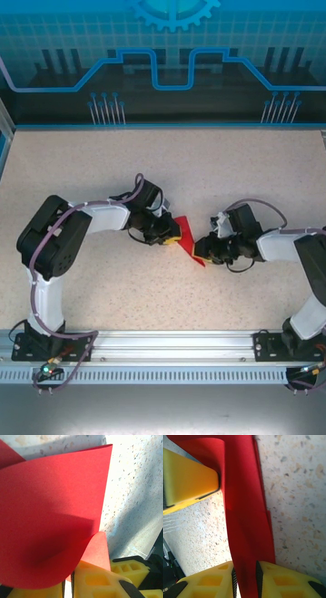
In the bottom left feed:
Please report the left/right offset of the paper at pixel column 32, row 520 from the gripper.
1.6 centimeters to the left.
